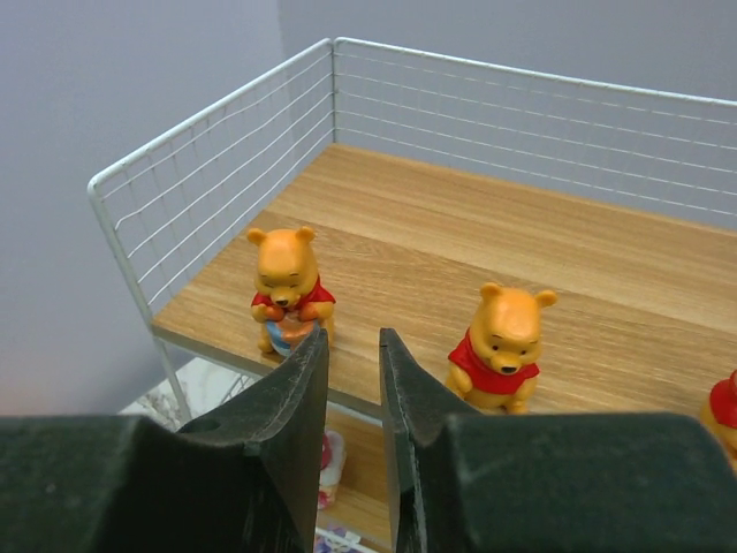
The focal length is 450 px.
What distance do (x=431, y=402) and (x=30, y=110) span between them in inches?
19.38

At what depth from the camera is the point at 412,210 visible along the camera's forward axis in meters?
0.265

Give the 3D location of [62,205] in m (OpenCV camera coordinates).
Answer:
(-0.323, -0.077, 0.468)

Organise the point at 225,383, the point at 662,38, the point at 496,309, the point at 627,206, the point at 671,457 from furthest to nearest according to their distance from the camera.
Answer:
1. the point at 225,383
2. the point at 662,38
3. the point at 627,206
4. the point at 496,309
5. the point at 671,457

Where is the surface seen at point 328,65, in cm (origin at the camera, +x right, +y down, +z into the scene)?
(-2.8, -13.7, 28.9)

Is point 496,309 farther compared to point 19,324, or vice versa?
point 19,324

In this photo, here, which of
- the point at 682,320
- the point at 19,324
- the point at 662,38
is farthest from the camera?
the point at 19,324

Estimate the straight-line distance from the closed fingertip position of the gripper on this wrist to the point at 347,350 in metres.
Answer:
0.038

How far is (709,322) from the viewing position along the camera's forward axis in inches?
8.17

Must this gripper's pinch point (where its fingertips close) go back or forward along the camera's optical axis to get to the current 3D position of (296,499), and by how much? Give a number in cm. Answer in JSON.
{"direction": "back", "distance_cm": 5.5}

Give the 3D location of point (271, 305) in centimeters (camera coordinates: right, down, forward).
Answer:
(-3.7, 1.0, 16.6)

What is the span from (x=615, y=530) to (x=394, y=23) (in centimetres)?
59.3

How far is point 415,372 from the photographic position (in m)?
0.102

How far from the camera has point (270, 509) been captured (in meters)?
0.072

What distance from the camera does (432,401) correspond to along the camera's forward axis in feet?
0.280

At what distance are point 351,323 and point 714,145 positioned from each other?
260mm

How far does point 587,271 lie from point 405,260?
0.094 m

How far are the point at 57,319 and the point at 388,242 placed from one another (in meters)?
0.468

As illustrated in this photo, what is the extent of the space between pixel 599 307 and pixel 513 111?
0.828 ft

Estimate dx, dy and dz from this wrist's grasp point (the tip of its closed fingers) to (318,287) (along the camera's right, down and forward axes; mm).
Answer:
(-14, -16, 21)

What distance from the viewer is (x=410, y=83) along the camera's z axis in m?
0.502

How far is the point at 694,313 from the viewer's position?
0.211m

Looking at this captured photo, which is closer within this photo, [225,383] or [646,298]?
[646,298]

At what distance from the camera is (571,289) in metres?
0.219

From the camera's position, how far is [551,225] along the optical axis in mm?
260

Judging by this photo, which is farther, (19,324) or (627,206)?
(19,324)

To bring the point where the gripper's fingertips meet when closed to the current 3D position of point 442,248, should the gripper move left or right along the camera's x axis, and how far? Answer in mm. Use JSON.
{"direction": "right", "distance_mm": 44}
